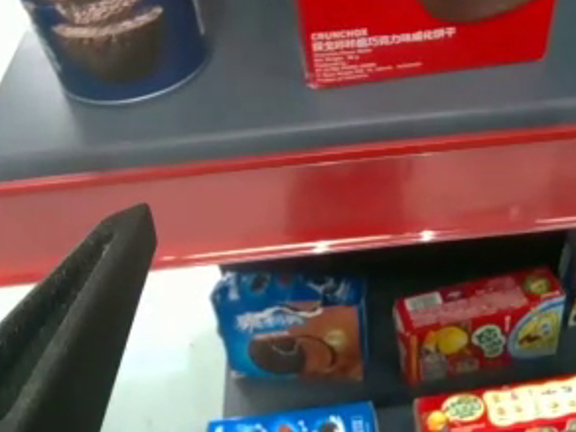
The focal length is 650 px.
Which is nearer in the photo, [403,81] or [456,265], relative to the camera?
[403,81]

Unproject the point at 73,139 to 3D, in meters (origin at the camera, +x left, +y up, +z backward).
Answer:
(0.083, 0.029, -0.264)

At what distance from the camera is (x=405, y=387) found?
2.006 ft

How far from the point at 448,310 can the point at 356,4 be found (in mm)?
382

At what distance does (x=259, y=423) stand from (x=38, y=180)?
31.5 centimetres

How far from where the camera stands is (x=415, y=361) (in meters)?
0.589

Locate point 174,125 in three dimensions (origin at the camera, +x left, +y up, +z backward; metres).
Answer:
(0.043, 0.035, -0.261)

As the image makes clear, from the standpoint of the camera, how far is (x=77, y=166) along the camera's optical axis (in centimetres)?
26.0

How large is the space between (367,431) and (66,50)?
0.354 meters

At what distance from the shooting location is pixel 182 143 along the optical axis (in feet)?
0.830

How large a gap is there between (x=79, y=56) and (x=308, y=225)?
0.111 metres

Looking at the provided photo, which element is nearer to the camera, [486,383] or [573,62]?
[573,62]

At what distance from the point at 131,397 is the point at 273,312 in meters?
0.868

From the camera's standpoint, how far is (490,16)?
0.246 meters

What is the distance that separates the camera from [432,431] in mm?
487

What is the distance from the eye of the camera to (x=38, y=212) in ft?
0.851

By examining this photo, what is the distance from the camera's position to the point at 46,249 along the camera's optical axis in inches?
10.39

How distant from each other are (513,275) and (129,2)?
17.46 inches

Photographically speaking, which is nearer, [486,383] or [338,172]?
[338,172]

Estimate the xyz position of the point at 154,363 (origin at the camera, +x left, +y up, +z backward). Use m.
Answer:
(0.283, -0.319, -1.397)

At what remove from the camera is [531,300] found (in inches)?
22.06
